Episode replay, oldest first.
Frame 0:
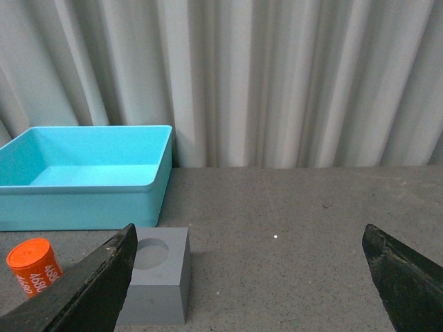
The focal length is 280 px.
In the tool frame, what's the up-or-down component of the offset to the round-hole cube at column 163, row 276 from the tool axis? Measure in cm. 18.6 down
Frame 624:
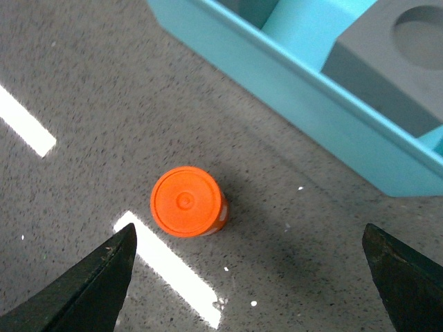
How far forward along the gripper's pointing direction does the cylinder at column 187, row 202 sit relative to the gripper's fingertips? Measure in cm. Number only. 6.4
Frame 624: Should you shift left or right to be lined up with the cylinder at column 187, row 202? left
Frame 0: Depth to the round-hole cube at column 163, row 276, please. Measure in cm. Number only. 30.5
